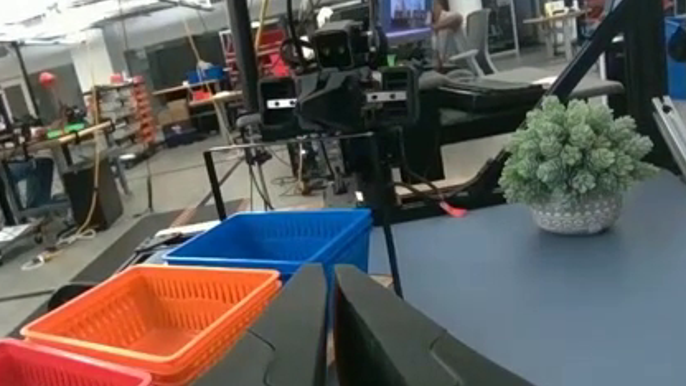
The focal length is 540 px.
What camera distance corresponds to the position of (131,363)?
34.2cm

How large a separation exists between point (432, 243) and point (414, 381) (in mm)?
654

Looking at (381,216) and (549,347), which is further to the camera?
(381,216)

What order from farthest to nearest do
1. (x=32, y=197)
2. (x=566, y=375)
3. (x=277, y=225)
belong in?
(x=32, y=197) → (x=277, y=225) → (x=566, y=375)

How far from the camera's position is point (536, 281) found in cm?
57.2

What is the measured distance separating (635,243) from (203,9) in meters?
4.694

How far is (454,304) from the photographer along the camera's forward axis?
55.3 cm

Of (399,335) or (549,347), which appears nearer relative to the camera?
(399,335)

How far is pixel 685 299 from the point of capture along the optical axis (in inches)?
19.74

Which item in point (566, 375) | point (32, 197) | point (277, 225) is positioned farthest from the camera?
point (32, 197)

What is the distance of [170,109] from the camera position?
4.701m

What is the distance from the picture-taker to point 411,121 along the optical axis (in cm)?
55.7

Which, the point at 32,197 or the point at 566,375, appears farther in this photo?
the point at 32,197

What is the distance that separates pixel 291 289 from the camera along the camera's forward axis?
89 mm

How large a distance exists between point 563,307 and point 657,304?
7.5 centimetres

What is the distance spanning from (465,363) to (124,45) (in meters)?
5.084

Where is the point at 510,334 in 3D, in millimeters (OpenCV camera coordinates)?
(146, 125, 494)

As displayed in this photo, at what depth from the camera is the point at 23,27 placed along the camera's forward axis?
4.338m

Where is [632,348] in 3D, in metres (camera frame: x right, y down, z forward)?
(0.227, 0.124, 0.450)

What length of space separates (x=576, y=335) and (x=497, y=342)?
65mm

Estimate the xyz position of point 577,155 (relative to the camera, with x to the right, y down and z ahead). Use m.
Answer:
(0.242, -0.039, 0.587)

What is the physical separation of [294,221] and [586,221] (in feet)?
1.071

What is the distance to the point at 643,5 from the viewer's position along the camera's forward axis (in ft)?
2.423
